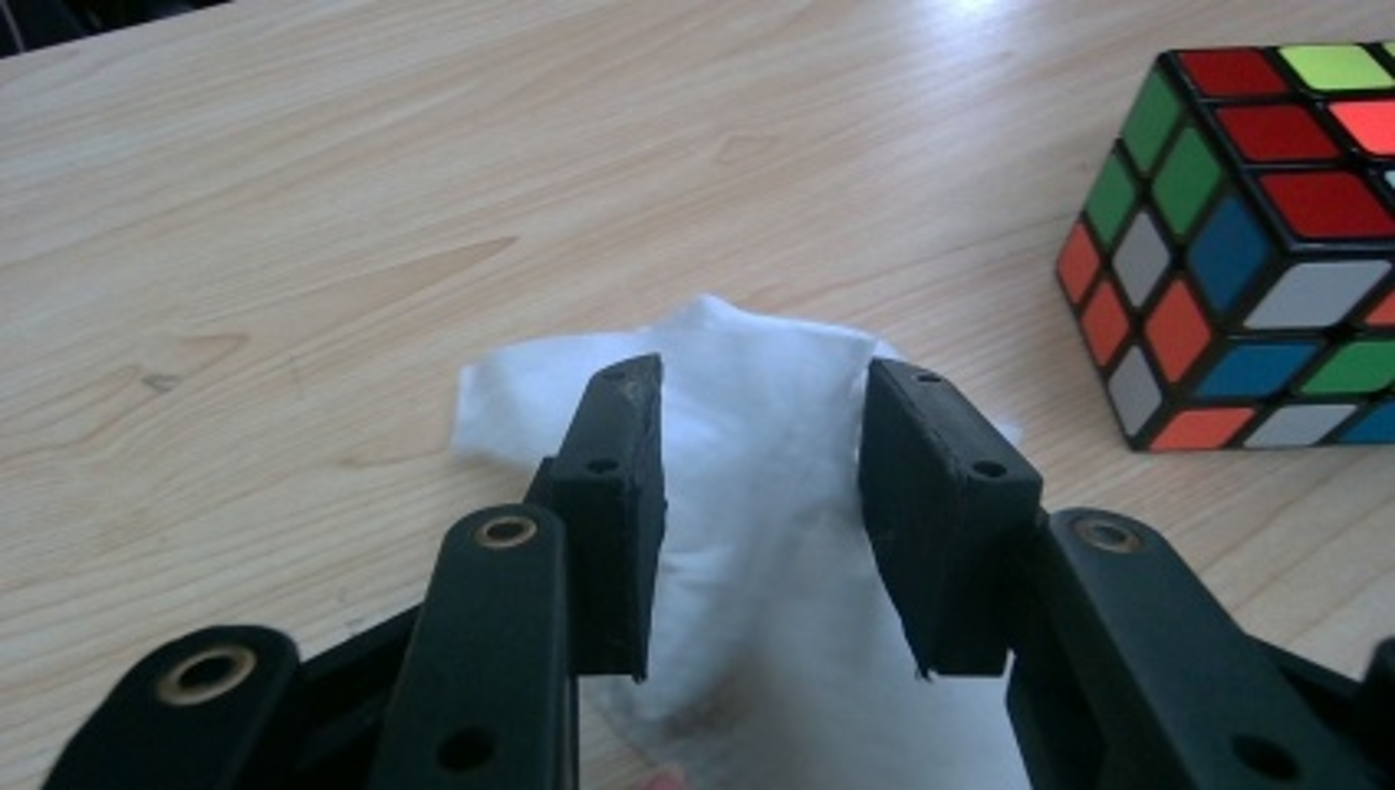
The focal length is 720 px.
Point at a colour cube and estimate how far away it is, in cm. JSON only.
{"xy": [1222, 268], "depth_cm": 11.9}
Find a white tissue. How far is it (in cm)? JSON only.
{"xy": [781, 702], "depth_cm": 12.4}
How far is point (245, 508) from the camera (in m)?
0.15
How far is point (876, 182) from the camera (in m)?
0.20
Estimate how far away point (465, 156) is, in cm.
22.2
